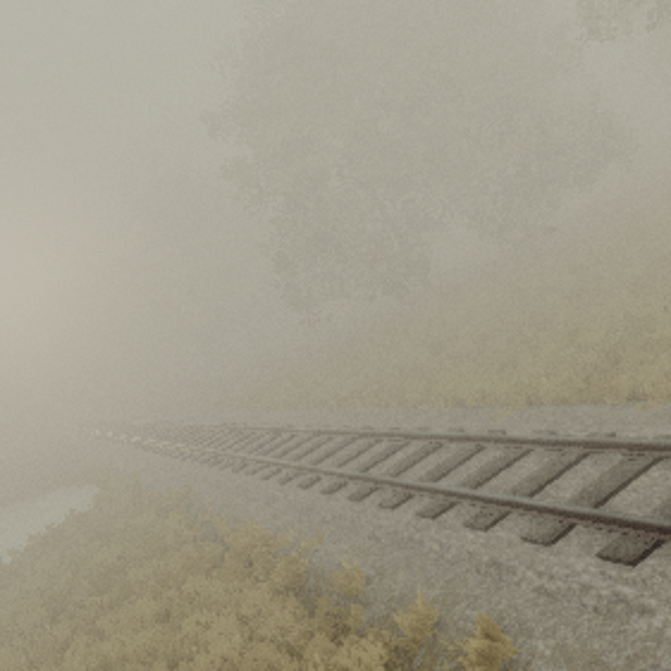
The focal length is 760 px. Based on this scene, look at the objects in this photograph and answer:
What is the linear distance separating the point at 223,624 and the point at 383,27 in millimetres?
30812

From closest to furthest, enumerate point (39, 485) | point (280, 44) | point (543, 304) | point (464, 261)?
point (543, 304)
point (280, 44)
point (39, 485)
point (464, 261)

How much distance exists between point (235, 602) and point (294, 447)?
7.02m

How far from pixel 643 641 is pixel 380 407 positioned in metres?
14.5

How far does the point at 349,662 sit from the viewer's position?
30.3ft

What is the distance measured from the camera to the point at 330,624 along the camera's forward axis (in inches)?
414

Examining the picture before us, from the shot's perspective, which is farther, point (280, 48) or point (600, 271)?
point (280, 48)

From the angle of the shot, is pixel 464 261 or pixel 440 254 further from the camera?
pixel 440 254

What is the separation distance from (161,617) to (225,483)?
237 inches

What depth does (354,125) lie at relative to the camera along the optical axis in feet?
111

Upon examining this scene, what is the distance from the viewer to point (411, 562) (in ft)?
36.1

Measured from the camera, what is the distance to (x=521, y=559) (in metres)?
9.46

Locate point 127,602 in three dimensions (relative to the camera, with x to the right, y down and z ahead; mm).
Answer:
(-4314, 5341, 15817)

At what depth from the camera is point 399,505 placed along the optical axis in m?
12.8

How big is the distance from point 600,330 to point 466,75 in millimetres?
20961

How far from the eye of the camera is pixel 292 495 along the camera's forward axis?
16182mm

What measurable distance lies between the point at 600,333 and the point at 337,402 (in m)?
8.54

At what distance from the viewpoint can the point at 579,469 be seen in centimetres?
1104

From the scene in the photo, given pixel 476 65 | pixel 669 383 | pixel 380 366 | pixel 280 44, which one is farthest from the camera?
pixel 476 65

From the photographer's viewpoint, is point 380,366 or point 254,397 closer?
point 380,366
